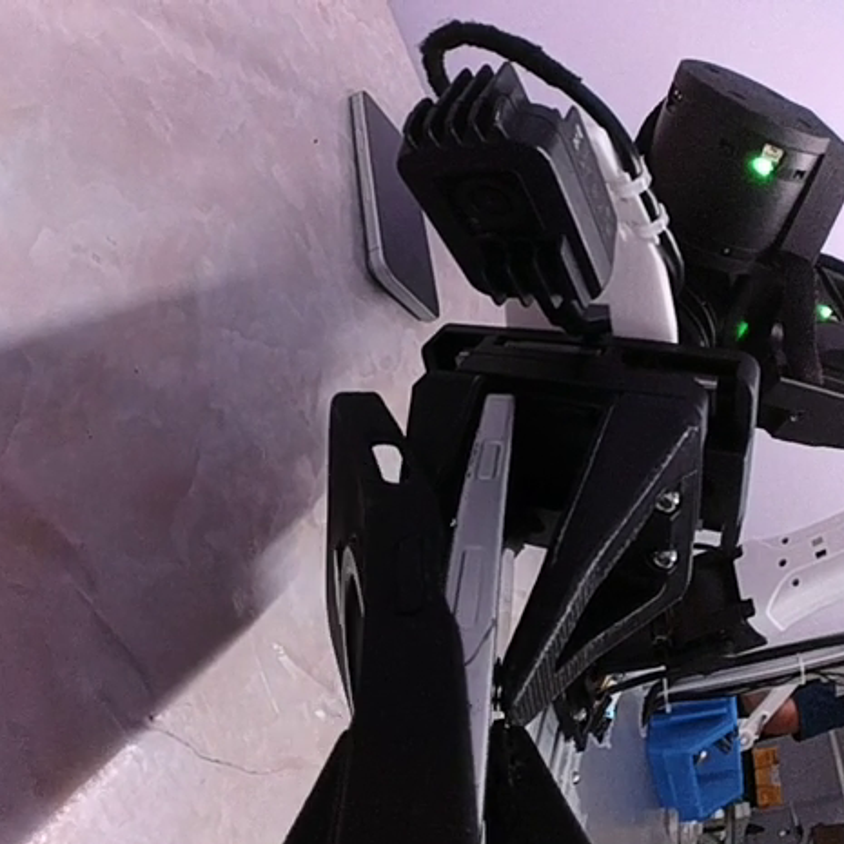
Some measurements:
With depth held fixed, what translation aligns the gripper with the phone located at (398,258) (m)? 0.013 left, 0.026 up
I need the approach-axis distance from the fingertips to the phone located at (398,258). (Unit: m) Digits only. 0.276
